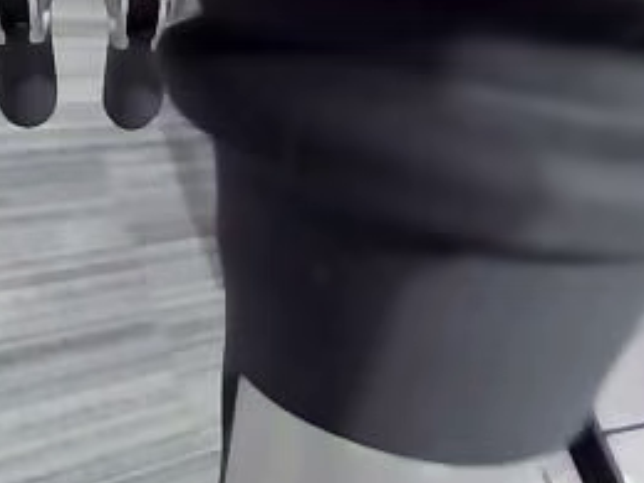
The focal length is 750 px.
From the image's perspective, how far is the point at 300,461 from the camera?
0.070 m

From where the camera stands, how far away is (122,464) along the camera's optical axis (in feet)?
2.153

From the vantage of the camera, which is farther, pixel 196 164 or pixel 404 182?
pixel 196 164

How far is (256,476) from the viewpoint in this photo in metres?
0.075

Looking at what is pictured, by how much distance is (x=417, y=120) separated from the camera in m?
0.054

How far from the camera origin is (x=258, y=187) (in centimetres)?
6.1

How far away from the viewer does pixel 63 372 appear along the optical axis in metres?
0.650

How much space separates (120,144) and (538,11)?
2.554 ft

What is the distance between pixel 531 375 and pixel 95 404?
25.58 inches

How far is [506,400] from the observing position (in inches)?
2.60

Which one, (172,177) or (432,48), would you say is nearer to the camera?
(432,48)

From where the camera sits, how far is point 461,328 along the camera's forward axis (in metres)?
0.062

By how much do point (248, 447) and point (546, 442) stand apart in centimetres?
2.7

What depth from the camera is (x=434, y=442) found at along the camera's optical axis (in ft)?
0.220

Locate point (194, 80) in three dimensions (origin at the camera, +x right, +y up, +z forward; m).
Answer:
(-0.011, 0.013, 0.060)

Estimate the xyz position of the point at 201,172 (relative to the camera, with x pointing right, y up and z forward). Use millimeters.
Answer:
(-140, 80, 851)

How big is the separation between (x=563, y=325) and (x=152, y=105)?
4.66 inches

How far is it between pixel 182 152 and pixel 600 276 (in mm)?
808

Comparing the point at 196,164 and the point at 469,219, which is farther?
the point at 196,164

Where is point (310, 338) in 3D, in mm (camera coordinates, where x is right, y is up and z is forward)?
(-1, -8, 65)

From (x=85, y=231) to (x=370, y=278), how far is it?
70.1cm
